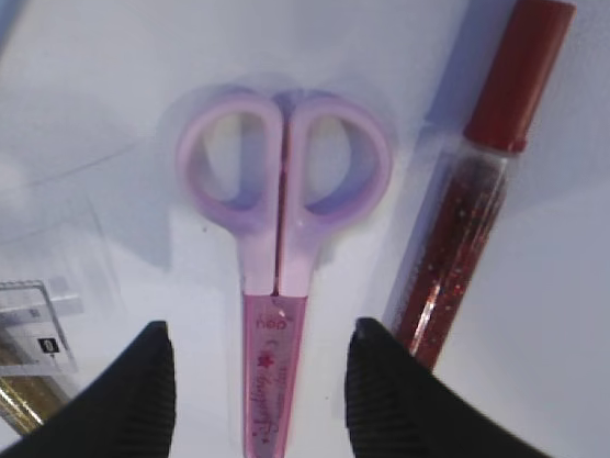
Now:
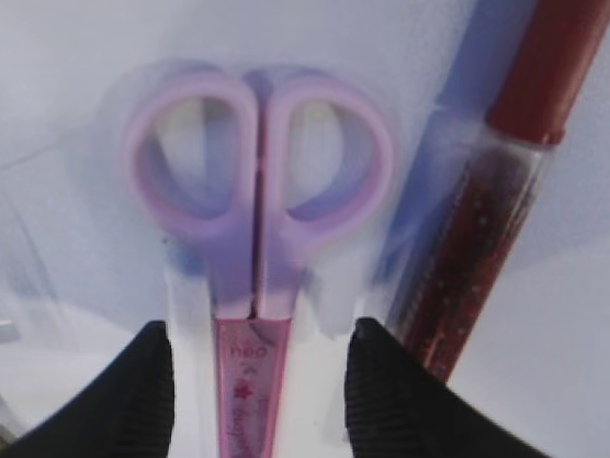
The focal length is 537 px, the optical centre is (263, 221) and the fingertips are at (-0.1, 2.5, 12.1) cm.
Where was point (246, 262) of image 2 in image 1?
[271, 248]
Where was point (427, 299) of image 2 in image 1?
[419, 281]
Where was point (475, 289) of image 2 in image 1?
[458, 271]
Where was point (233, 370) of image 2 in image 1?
[257, 341]
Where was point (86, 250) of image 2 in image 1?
[142, 236]
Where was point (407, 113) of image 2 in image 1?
[402, 129]
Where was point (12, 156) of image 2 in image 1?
[91, 158]
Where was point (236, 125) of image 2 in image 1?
[265, 136]
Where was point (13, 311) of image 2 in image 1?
[82, 286]
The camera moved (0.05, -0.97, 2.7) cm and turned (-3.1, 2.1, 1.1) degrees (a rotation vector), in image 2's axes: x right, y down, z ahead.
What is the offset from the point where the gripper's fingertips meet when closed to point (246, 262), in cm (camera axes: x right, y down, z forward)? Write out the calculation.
Same point in image 1: (271, 248)
Lens distortion: small
With the camera's turn undone = (271, 248) rotated by (3.1, -2.1, -1.1) degrees = (252, 219)
Parallax in y = 219 - 262 = -43 px
Pixels from centre = 219 - 221 = -2 px
Depth = (focal length * move down - pixels from centre * move ahead) / parallax = (537 * (-0.97) - (-2) * 2.7) / (-43) = (-520.89 - (-5.4)) / (-43) = -515.49 / (-43) = 12.0 cm
Right of the camera = (x - centre x) * depth / focal length = (246 - 263) * 12.0 / 537 = -0.4 cm
Down from the camera = (y - centre y) * depth / focal length = (262 - 221) * 12.0 / 537 = 0.9 cm
From the fingertips = (right, down, depth) - fingertips = (-0.4, 0.9, 12.0) - (-0.1, 2.5, 12.1) = (-0.3, -1.6, -0.1) cm
Would the fingertips close on that exact spot? maybe
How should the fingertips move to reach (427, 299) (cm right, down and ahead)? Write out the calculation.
Same point in image 1: (419, 281)
Lens distortion: small
With the camera's turn undone = (419, 281) rotated by (3.1, -2.1, -1.1) degrees = (398, 249)
Parallax in y = 249 - 299 = -50 px
Pixels from centre = 249 - 221 = 28 px
Depth = (focal length * move down - pixels from centre * move ahead) / parallax = (537 * (-0.97) - 28 * 2.7) / (-50) = (-520.89 - 75.6) / (-50) = -596.49 / (-50) = 11.9 cm
Right of the camera = (x - centre x) * depth / focal length = (427 - 263) * 11.9 / 537 = 3.6 cm
Down from the camera = (y - centre y) * depth / focal length = (299 - 221) * 11.9 / 537 = 1.7 cm
From the fingertips = (right, down, depth) - fingertips = (3.6, 1.7, 11.9) - (-0.1, 2.5, 12.1) = (3.7, -0.8, -0.2) cm
Would the fingertips close on that exact spot? maybe
